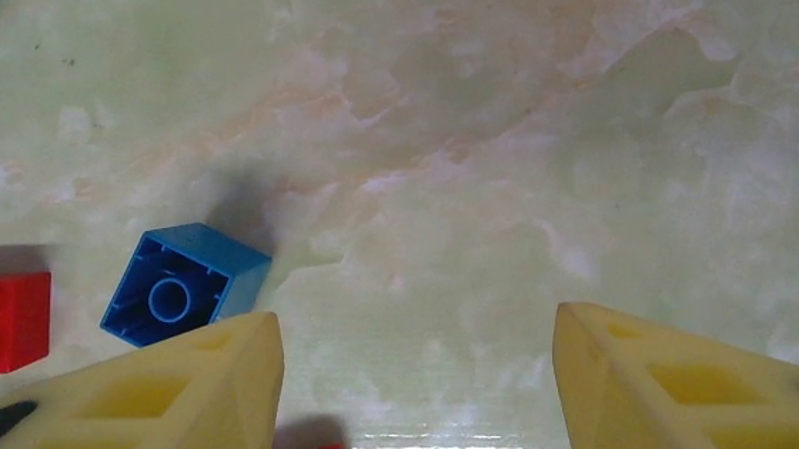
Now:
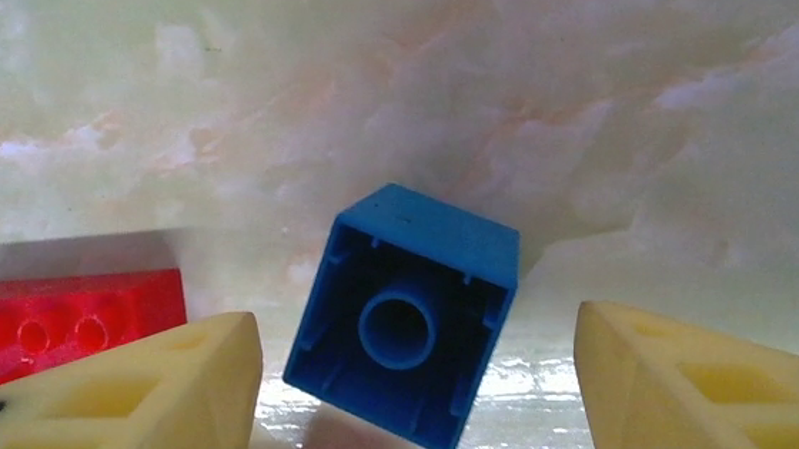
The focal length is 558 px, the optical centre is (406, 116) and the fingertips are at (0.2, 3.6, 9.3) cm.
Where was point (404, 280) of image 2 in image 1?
[178, 271]
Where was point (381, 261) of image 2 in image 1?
[167, 260]
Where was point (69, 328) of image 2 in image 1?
out of view
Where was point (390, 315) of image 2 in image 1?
[167, 291]
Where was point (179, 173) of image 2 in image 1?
[61, 206]
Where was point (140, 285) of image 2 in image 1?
[20, 281]
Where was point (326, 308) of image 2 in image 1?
[132, 286]
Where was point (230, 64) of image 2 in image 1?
[108, 137]
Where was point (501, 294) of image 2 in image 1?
[225, 280]
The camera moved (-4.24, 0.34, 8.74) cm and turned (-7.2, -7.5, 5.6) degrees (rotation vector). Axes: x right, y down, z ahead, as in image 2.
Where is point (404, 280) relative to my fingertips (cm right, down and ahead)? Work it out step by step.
In image 1: (178, 271)
Lens distortion: small
With the camera's turn undone = (178, 271) rotated by (7.2, 7.5, -5.6) degrees = (276, 209)
Shift in x = 276 − 404 = -128 px
Pixels from centre = 276 − 406 = -130 px
Depth = (focal length × move right − pixels from centre × move ahead) / shift = (558 × (-4.24) − (-130) × 8.74) / (-128) = (-2365.92 − (-1136.2)) / (-128) = -1229.72 / (-128) = 9.6 cm
Right of the camera = (x − centre x) × depth / focal length = (404 − 406) × 9.6 / 558 = 0.0 cm
Down from the camera = (y − centre y) × depth / focal length = (280 − 116) × 9.6 / 558 = 2.8 cm
From the fingertips = (right, down, depth) − fingertips = (0.0, 2.8, 9.6) − (0.2, 3.6, 9.3) = (-0.2, -0.8, 0.3) cm
If I closed now, would that point be between the fingertips? maybe
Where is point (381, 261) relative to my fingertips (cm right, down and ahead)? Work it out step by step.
In image 1: (167, 260)
Lens distortion: small
With the camera's turn undone = (167, 260) rotated by (7.2, 7.5, -5.6) degrees = (265, 200)
Shift in x = 265 − 381 = -116 px
Pixels from centre = 265 − 406 = -141 px
Depth = (focal length × move right − pixels from centre × move ahead) / shift = (558 × (-4.24) − (-141) × 8.74) / (-116) = (-2365.92 − (-1232.34)) / (-116) = -1133.58 / (-116) = 9.8 cm
Right of the camera = (x − centre x) × depth / focal length = (381 − 406) × 9.8 / 558 = -0.4 cm
Down from the camera = (y − centre y) × depth / focal length = (261 − 116) × 9.8 / 558 = 2.5 cm
From the fingertips = (right, down, depth) − fingertips = (-0.4, 2.5, 9.8) − (0.2, 3.6, 9.3) = (-0.6, -1.1, 0.5) cm
If I closed now, would that point be between the fingertips? maybe
